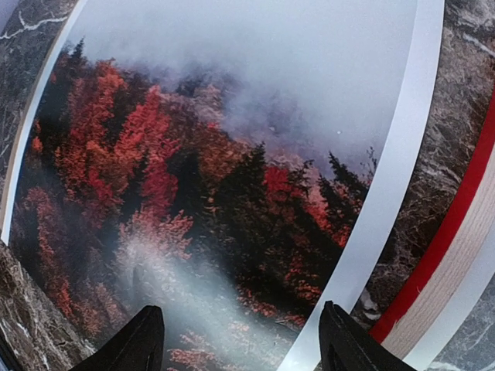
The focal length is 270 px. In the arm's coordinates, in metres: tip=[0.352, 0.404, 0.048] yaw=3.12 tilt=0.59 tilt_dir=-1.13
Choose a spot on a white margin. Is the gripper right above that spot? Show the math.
White margin: at (375, 222)
Where the gripper would land: (257, 298)
Offset right in the picture ≈ 0.053 m
Offset up in the picture ≈ 0.036 m
Picture right, in the arm's axes = (cos(yaw), sin(yaw)) = (cos(3.12), sin(3.12)) = (-1.000, 0.022)
Picture up, in the arm's axes = (-sin(yaw), cos(yaw)) = (-0.022, -1.000)
Move = offset right · picture right + offset up · picture up = 0.053 · (-1.000, 0.022) + 0.036 · (-0.022, -1.000) = (-0.054, -0.035) m
New position = tip + move = (0.352, 0.404) + (-0.054, -0.035) = (0.298, 0.369) m
Distance to move = √((-0.054)² + (-0.035)²) = 0.064 m
Lined up (within 0.02 m)? 0.064 ≥ 0.02, so no
